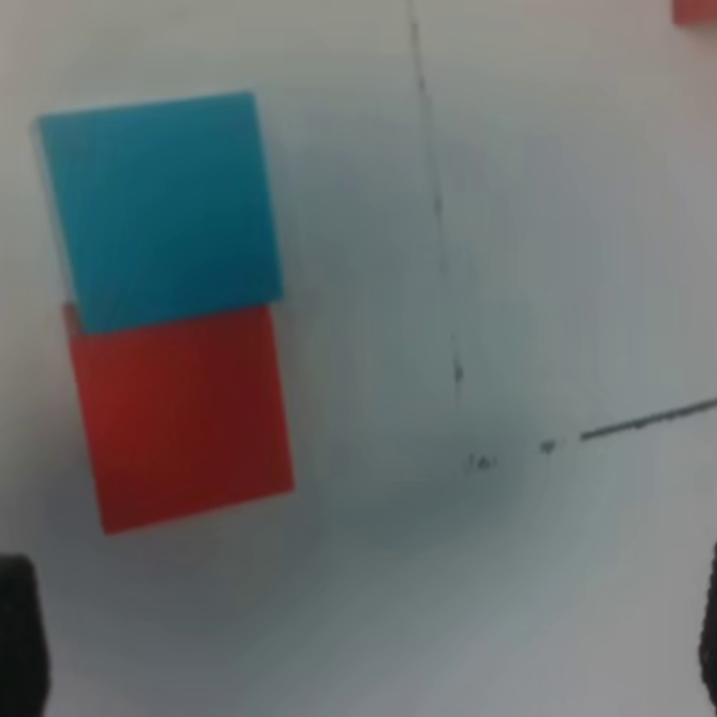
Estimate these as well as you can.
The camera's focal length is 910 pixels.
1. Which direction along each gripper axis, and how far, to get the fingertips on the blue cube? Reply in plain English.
0.035 m left, 0.036 m up and 0.083 m forward, gripper frame.
